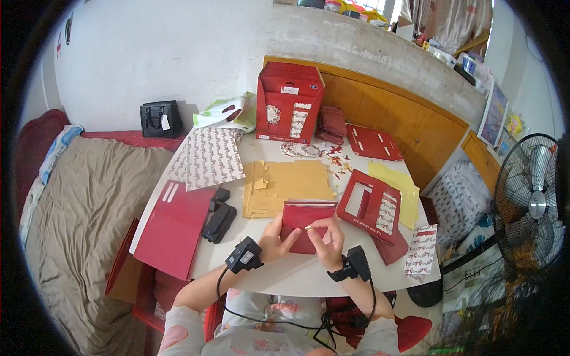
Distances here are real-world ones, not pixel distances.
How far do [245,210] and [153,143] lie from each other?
30.15 inches

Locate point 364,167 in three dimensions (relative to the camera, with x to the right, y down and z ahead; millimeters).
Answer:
(269, -48, 638)

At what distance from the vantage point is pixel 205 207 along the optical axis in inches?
17.01

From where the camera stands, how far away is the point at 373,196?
519 mm

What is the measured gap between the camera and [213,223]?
0.410 meters

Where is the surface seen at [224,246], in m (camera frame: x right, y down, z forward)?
(-0.161, 0.161, 0.396)

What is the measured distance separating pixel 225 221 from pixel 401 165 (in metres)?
0.707

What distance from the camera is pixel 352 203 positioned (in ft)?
1.632

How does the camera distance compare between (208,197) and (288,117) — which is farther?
(288,117)

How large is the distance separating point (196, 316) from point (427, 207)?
1322 millimetres

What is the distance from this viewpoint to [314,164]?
60.5cm

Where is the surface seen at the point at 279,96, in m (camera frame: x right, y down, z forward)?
(-0.038, -0.261, 0.525)

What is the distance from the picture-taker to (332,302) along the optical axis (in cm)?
55.1

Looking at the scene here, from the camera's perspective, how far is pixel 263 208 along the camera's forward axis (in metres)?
0.468

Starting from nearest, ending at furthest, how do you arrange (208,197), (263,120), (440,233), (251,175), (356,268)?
1. (356,268)
2. (208,197)
3. (251,175)
4. (263,120)
5. (440,233)

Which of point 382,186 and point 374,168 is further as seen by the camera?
point 374,168

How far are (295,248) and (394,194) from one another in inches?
15.94

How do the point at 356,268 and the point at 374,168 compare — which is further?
the point at 374,168

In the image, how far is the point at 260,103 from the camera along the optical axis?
536 millimetres

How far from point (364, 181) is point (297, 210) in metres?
0.316

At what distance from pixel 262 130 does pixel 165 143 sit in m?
0.578

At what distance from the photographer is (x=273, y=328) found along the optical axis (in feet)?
1.240

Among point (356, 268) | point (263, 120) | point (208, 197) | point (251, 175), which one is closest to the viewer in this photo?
point (356, 268)
